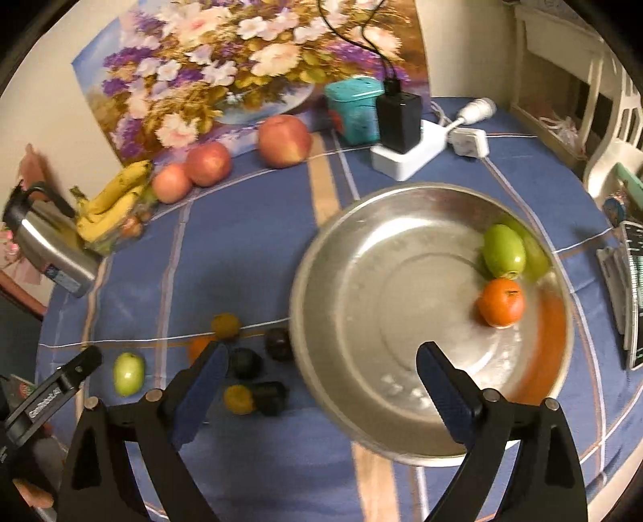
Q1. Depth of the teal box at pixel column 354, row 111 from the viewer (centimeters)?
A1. 26.6 cm.

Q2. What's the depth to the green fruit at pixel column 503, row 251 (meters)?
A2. 0.161 m.

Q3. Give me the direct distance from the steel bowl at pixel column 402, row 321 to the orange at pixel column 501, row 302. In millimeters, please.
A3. 82 mm.

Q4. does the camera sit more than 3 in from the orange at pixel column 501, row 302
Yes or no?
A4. Yes.

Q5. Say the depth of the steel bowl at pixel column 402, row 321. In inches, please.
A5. 7.5 in.

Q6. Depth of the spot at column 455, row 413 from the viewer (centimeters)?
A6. 6.6 cm.

